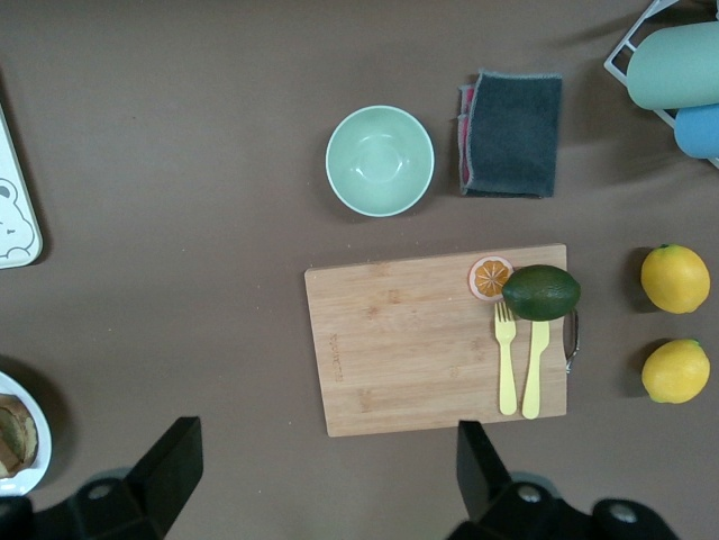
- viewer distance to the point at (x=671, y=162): 52.3 cm.
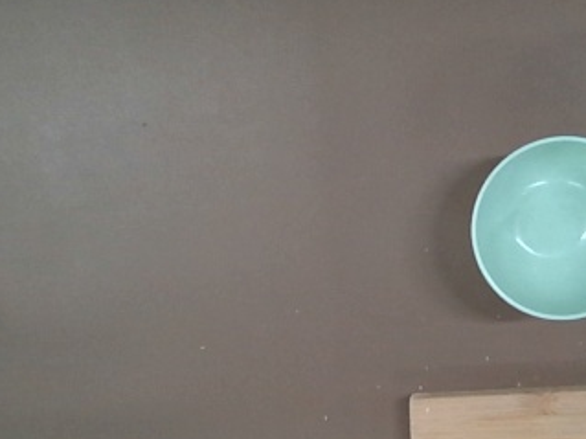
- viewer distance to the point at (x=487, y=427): 49.6 cm.
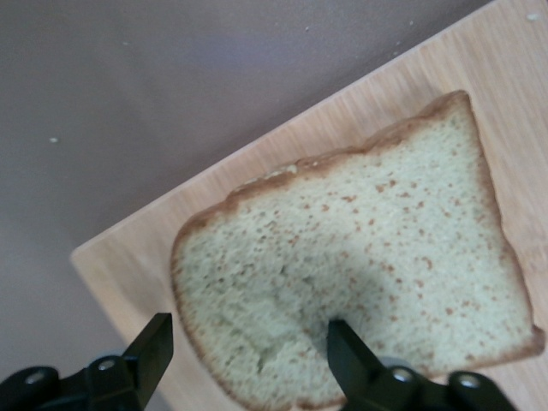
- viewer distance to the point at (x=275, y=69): 15.2 cm.
